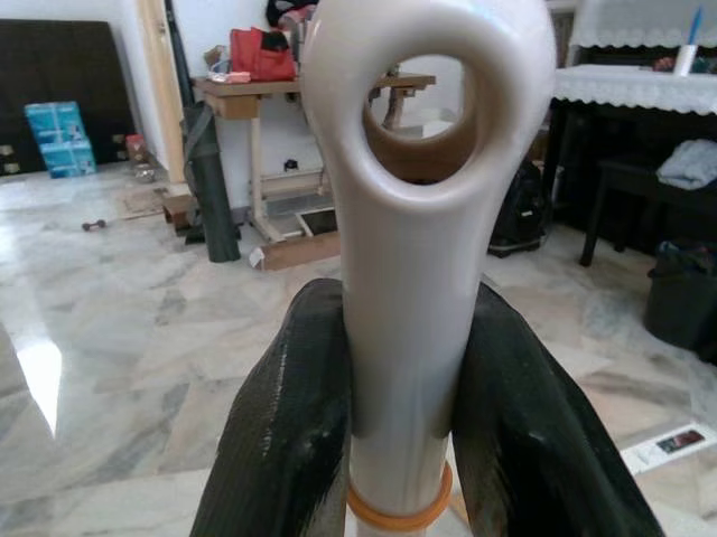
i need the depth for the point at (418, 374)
approximately 7.1 centimetres
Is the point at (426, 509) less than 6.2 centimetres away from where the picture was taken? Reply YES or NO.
NO
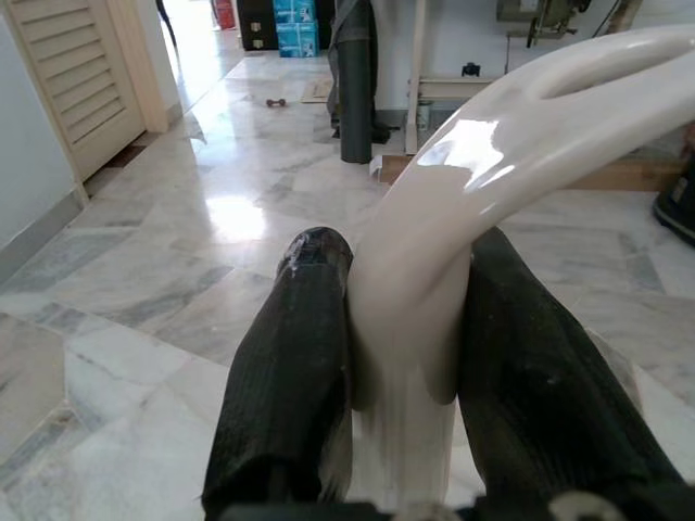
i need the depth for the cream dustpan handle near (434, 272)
approximately 6.1 centimetres
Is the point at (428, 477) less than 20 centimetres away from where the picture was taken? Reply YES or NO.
YES
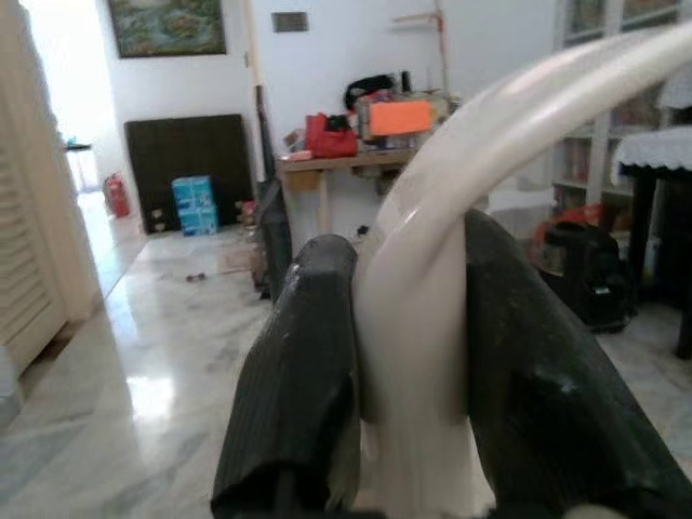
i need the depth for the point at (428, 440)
approximately 7.6 centimetres
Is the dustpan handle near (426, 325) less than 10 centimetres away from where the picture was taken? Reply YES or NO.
YES
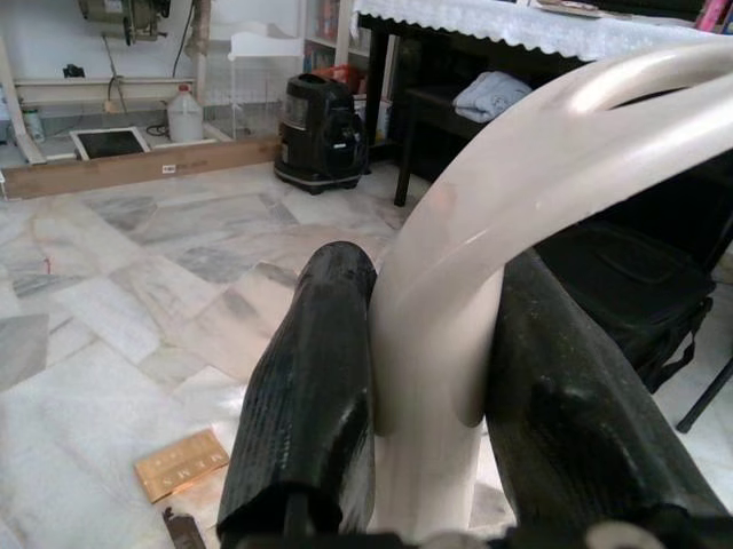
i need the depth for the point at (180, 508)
approximately 74.1 centimetres
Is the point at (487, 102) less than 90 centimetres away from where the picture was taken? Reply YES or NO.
NO
